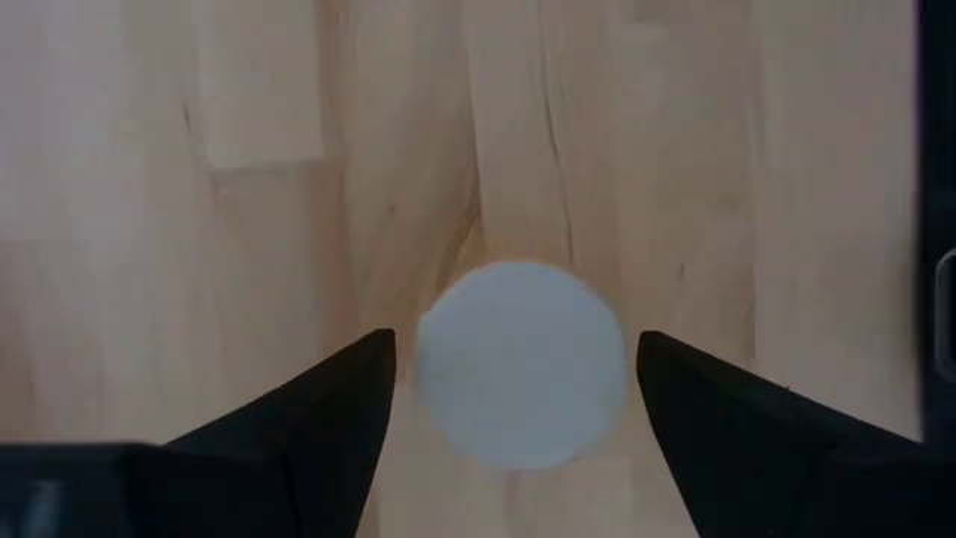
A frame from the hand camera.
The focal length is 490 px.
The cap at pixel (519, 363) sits 0.5 cm from the gripper's fingertips.
